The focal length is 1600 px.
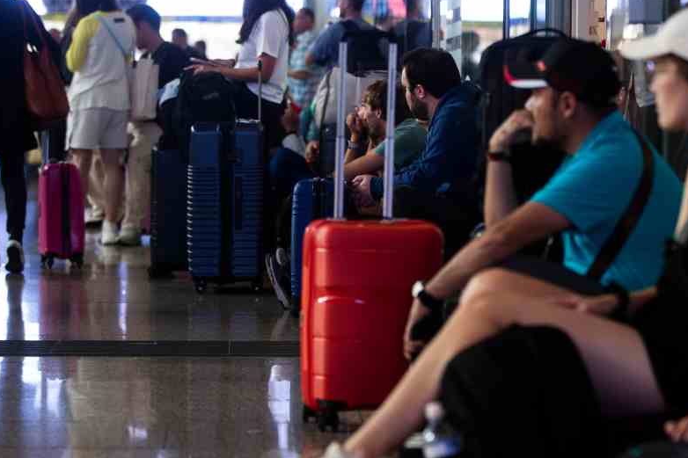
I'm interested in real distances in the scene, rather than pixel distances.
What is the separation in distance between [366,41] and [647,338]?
521 centimetres

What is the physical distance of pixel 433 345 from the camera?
347 cm

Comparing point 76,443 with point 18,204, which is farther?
point 18,204

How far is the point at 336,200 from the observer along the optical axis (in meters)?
4.89

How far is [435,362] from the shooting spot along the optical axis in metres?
3.43

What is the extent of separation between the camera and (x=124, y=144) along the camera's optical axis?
11017mm

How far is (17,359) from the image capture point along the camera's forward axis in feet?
20.0

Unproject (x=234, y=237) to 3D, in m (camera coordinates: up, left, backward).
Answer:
(-0.05, 0.57, -8.27)

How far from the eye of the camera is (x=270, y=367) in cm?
596

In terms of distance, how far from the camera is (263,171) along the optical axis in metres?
8.17

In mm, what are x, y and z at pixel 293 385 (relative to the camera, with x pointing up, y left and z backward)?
(-545, 176, -5554)

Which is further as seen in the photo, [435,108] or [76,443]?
[435,108]

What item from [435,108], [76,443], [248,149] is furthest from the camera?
[248,149]

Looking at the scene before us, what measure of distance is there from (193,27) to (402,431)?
17.9m

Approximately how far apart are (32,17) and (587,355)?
6.49 metres

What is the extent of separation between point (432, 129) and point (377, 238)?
1914 millimetres

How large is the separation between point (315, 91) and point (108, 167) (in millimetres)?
1690

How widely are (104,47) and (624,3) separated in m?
5.52

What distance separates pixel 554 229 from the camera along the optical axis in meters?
3.80

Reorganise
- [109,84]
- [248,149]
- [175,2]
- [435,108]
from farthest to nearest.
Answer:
[175,2]
[109,84]
[248,149]
[435,108]

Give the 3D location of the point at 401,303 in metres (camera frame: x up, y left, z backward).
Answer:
(-0.21, -0.16, -4.52)

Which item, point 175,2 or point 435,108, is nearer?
point 435,108

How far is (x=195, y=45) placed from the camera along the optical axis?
710 inches
